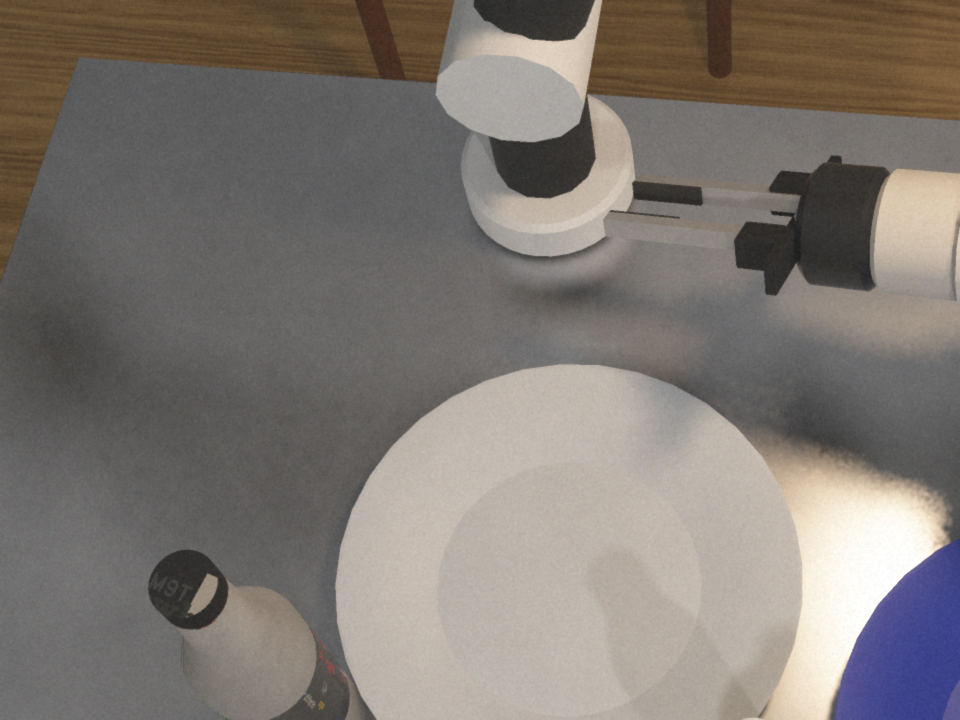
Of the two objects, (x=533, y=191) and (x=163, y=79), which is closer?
(x=533, y=191)

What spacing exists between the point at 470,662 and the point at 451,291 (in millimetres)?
232

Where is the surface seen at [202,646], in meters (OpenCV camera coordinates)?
(-0.121, 0.125, 0.715)

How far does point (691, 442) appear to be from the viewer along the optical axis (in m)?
0.914

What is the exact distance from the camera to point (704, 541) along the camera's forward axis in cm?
89.7

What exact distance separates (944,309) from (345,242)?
0.362 metres

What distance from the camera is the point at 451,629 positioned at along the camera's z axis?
89.8cm

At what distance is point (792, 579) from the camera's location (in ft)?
2.840

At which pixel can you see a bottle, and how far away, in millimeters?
[249,647], 731 millimeters

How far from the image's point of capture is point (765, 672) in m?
0.847

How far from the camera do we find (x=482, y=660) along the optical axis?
34.94 inches

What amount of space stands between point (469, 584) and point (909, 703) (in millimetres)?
241

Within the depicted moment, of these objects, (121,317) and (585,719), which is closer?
(585,719)

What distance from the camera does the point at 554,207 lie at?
0.971 m

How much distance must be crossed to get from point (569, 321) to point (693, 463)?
0.122 metres

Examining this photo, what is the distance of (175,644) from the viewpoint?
921 millimetres

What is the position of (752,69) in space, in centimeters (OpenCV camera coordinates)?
(32.7, -34.8, 196.7)

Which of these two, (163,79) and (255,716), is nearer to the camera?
(255,716)
